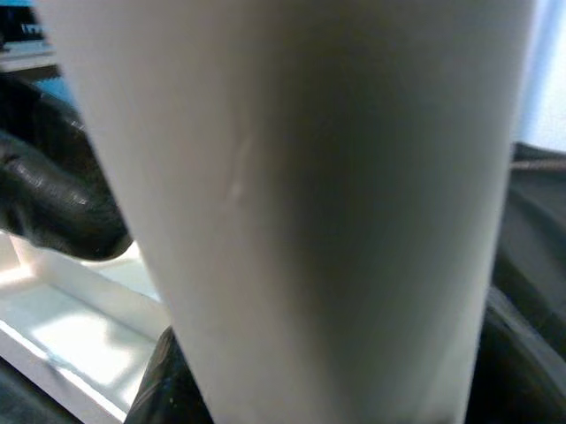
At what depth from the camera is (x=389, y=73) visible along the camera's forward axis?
0.136 ft

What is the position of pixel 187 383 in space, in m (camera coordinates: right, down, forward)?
(-0.017, 0.030, 0.061)

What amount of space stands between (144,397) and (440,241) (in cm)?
5.3

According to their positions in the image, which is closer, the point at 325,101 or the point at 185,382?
the point at 325,101

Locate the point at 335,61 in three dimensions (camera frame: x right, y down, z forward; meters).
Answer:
(0.006, -0.016, 0.040)

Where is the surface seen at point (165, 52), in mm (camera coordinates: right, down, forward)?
(-14, -18, 42)

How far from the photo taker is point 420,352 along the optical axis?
5.6 cm

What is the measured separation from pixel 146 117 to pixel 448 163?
41 millimetres

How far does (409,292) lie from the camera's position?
0.05 m

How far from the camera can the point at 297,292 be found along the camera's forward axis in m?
0.05

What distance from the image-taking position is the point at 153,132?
0.05 meters

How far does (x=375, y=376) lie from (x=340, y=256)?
0.074 feet

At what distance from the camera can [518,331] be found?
6.1 cm

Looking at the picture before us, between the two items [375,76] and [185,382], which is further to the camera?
[185,382]

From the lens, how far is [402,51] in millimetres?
41

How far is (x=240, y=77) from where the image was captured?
1.60 inches

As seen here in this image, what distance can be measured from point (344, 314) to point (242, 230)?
1.9cm

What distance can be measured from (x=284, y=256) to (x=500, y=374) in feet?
0.14

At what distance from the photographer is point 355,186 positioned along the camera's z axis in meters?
0.04
